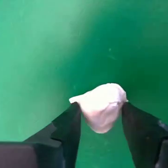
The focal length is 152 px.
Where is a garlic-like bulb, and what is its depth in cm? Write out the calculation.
Position in the image: (99, 107)
Edges: (85, 117), (122, 88)
Size in the image = √((122 − 85)² + (117 − 88)²) = 47 px
Actual size ≈ 3.3 cm
Distance = focal length × actual size ÷ size in the image = 152 × 3.3 ÷ 47 = 10.7 cm
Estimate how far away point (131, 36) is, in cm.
10.3
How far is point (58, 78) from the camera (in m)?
0.117
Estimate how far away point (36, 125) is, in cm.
13.4
